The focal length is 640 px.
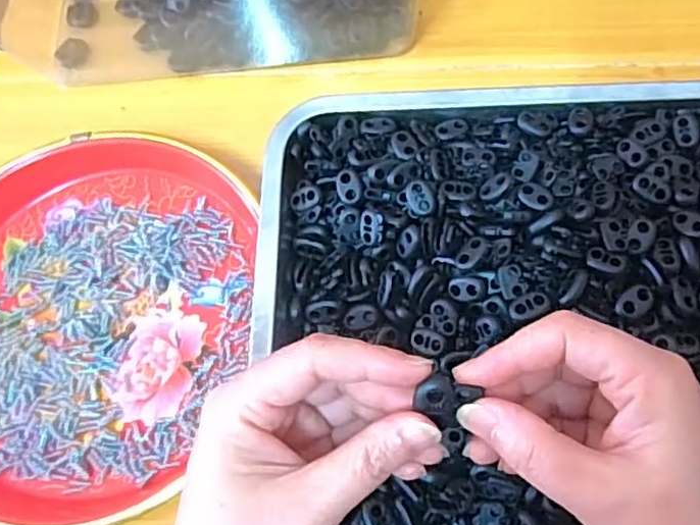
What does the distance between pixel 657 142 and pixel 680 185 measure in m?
0.034

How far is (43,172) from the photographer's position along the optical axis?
44.3 cm

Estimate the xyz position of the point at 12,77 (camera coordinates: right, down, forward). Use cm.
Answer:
(-23.7, -13.3, 48.5)

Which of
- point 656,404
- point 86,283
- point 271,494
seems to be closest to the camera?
point 656,404

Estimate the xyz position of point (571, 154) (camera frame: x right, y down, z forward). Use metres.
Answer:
(0.130, -0.063, 0.360)

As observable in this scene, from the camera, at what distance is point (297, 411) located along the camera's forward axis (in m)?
0.253

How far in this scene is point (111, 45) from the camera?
0.485 metres

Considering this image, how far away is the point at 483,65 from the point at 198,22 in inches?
7.87

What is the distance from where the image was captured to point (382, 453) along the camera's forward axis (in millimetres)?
231

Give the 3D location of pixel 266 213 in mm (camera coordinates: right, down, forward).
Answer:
(-46, -29, 377)

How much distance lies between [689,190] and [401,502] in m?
0.224

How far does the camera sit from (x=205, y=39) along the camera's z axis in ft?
1.491

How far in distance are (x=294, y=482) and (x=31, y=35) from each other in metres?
0.416

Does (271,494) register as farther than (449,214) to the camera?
No

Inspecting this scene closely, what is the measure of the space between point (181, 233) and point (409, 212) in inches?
5.94

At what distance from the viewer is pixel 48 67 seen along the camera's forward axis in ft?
1.591

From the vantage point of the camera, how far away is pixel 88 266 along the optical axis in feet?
1.383

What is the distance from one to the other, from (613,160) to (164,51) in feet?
1.046

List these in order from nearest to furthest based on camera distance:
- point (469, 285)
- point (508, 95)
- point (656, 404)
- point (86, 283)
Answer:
point (656, 404), point (469, 285), point (508, 95), point (86, 283)

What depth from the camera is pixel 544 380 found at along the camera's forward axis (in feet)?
0.799

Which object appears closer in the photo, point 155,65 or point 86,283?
point 86,283

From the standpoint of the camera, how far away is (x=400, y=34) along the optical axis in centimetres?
43.8

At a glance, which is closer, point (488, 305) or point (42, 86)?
point (488, 305)
